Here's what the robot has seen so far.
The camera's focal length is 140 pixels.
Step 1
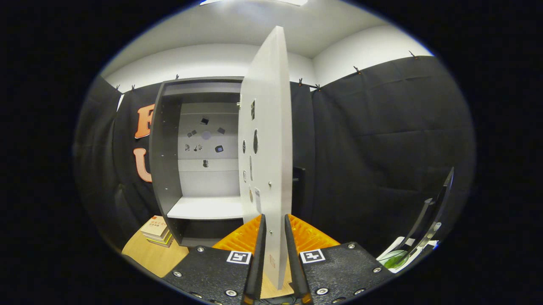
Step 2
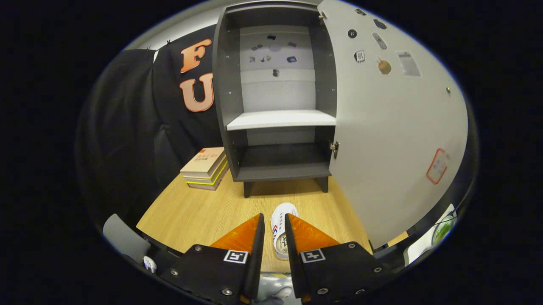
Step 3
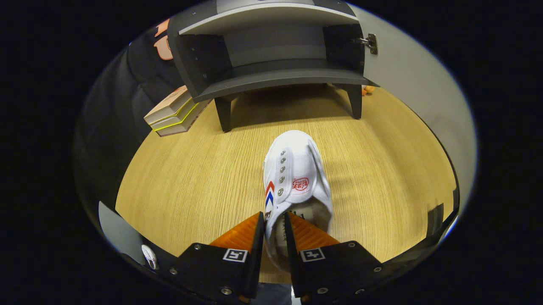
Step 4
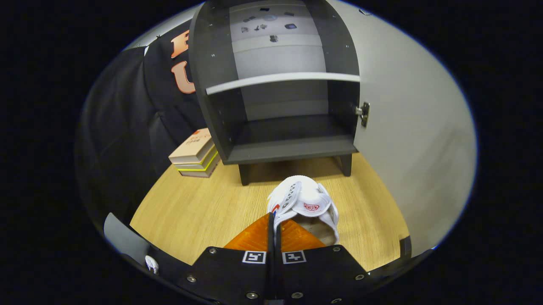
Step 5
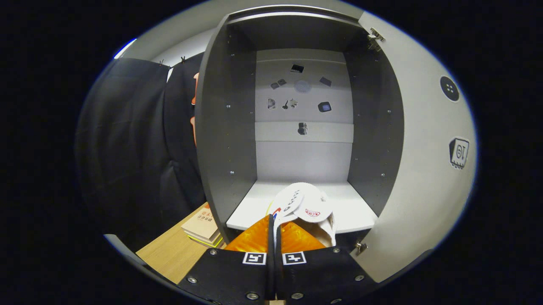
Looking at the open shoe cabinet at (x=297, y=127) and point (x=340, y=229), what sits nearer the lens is point (x=340, y=229).
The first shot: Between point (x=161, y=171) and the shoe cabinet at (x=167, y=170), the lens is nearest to point (x=161, y=171).
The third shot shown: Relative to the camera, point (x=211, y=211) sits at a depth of one hundred ninety-three millimetres.
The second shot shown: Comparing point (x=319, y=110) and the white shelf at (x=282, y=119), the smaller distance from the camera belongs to the white shelf at (x=282, y=119).
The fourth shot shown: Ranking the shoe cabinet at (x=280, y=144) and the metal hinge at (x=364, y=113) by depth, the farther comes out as the shoe cabinet.
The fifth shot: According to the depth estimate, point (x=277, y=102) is four hundred sixty-nine millimetres from the camera.
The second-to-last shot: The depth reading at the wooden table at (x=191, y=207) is three hundred fifty-six millimetres.
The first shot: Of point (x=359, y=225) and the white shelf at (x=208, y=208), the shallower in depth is the white shelf at (x=208, y=208).
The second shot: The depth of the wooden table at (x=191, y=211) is four hundred fifty millimetres.
